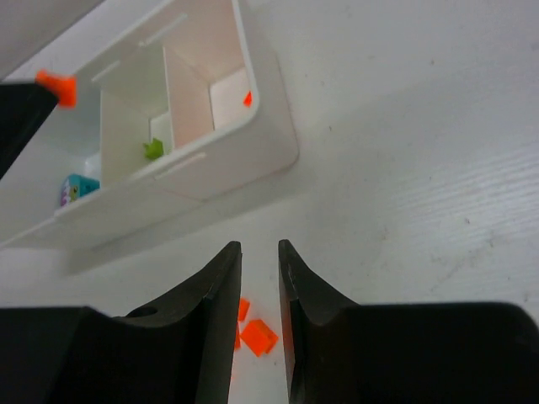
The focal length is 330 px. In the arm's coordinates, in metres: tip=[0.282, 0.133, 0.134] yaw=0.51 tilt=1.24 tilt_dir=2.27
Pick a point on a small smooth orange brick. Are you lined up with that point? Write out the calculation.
Small smooth orange brick: pixel (258, 337)
Going straight down, the gripper lands at: (341, 271)
Gap right in the image ≈ -0.062 m
Gap up in the image ≈ -0.045 m
Image right, in the arm's axes = (cos(yaw), sin(yaw)) = (cos(0.51), sin(0.51)) = (0.873, 0.488)
Image up, in the arm's axes = (-sin(yaw), cos(yaw)) = (-0.488, 0.873)
Move = gap right × image right + gap up × image up = -0.062 × (0.873, 0.488) + (-0.045) × (-0.488, 0.873) = (-0.032, -0.070) m
Target = tip + move = (0.282, 0.133) + (-0.032, -0.070) = (0.250, 0.063) m
Length of the move = √((-0.032)² + (-0.070)²) = 0.077 m
Lined up (within 0.02 m)? 0.077 ≥ 0.02, so no
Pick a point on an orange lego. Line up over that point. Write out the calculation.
Orange lego: pixel (62, 86)
Going straight down, the gripper lands at: (341, 271)
Gap right in the image ≈ -0.086 m
Gap up in the image ≈ 0.084 m
Image right, in the arm's axes = (cos(yaw), sin(yaw)) = (cos(0.51), sin(0.51)) = (0.873, 0.488)
Image up, in the arm's axes = (-sin(yaw), cos(yaw)) = (-0.488, 0.873)
Move = gap right × image right + gap up × image up = -0.086 × (0.873, 0.488) + 0.084 × (-0.488, 0.873) = (-0.116, 0.031) m
Target = tip + move = (0.282, 0.133) + (-0.116, 0.031) = (0.166, 0.164) m
Length of the move = √((-0.116)² + 0.031²) = 0.120 m
Lined up already (within 0.02 m)? 0.120 ≥ 0.02, so no
